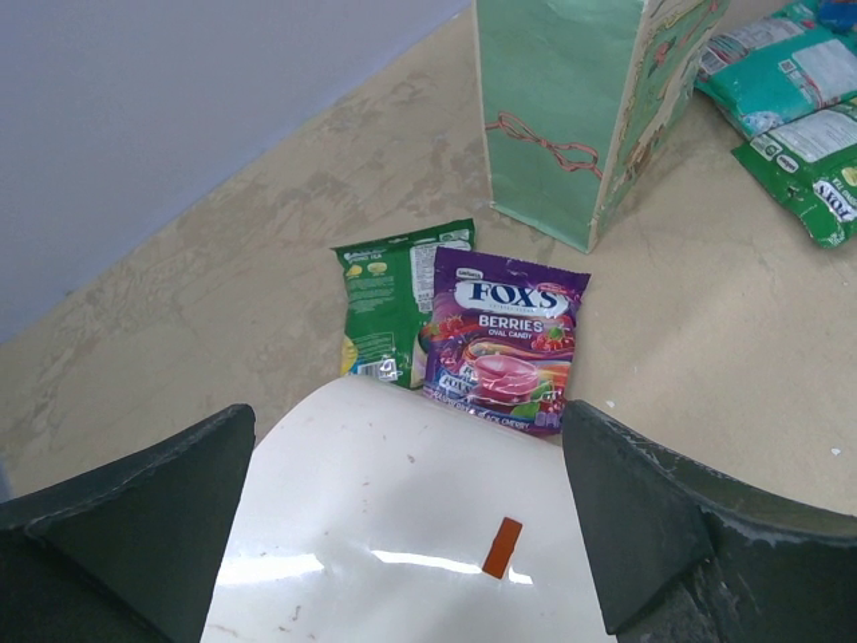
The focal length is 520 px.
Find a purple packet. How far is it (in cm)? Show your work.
Position in the image: (498, 338)
Edge pixels: (426, 327), (572, 355)
Apparent span = sqrt((572 - 426)^2 + (355 - 327)^2) = 149 px
Physical span ≈ 12.4 cm
Depth = focal length * physical span / apparent span = 520 * 12.4 / 149 = 43.3 cm
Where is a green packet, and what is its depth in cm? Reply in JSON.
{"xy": [388, 271], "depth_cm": 49.1}
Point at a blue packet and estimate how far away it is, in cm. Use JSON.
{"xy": [781, 67], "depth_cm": 49.4}
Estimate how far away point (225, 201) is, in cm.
59.7
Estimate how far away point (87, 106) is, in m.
0.486
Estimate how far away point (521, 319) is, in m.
0.441
